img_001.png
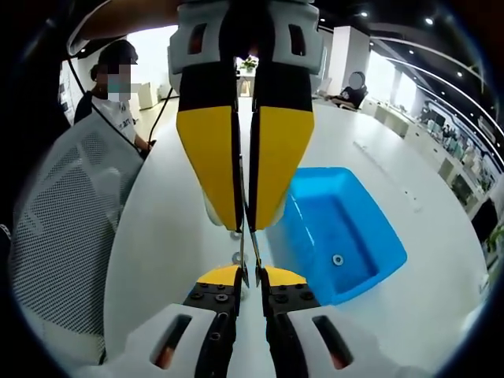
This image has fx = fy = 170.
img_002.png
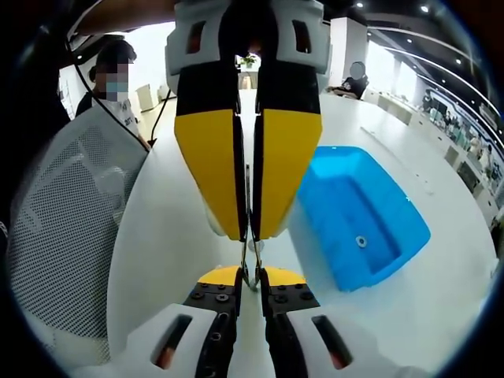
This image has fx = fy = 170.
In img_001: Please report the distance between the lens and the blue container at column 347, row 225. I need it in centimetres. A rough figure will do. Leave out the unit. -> 21
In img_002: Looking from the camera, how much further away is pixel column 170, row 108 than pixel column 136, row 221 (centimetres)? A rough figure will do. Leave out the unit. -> 268
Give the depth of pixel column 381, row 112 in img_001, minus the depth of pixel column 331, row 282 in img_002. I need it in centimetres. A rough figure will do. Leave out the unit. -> 194
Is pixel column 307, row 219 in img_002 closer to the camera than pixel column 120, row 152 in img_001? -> Yes.
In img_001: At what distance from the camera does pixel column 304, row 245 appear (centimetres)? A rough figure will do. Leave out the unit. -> 16
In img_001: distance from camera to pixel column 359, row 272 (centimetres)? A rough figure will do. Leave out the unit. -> 16
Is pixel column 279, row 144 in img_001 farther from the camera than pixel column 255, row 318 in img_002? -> No.
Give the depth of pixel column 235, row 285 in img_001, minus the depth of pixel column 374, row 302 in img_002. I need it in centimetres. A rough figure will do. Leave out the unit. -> -3
